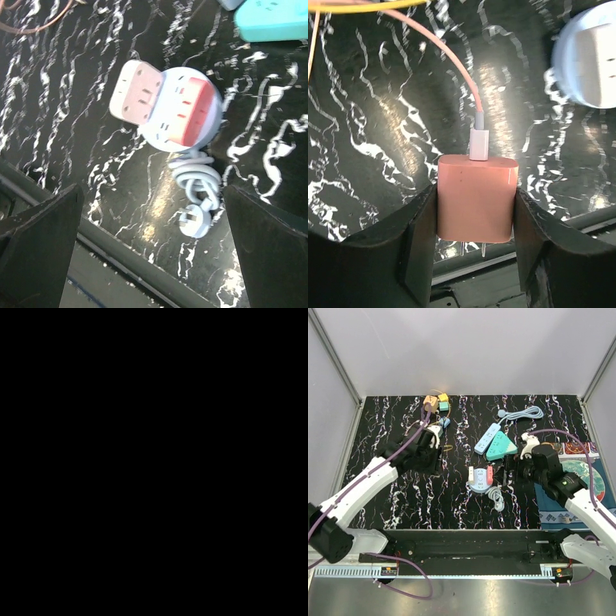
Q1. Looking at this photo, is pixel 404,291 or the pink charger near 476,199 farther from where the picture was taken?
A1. The pink charger near 476,199

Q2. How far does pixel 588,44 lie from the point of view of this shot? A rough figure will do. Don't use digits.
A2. One hundred ninety-three millimetres

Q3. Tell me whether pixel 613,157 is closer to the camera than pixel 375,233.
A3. Nope

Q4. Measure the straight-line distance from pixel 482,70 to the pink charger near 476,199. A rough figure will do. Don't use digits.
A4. One hundred seventy-four millimetres

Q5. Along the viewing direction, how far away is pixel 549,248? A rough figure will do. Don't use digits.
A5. Seventy-one millimetres

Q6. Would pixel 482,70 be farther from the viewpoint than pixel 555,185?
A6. Nope

